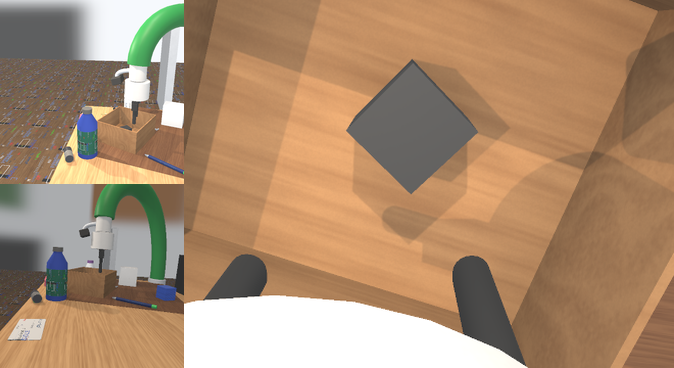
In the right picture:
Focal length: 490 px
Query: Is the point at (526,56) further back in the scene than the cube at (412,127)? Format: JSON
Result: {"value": true}
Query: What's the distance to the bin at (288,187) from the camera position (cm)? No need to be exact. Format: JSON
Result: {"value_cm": 20}
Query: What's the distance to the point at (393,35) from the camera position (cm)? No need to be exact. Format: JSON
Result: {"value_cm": 18}
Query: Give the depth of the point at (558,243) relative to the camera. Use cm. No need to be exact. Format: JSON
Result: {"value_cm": 20}
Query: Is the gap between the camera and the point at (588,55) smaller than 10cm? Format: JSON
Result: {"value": false}
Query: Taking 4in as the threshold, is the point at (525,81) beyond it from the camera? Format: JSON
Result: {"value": true}
